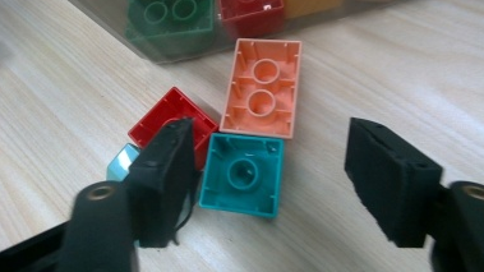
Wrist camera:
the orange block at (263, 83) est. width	0.031 m
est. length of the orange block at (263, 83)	0.046 m
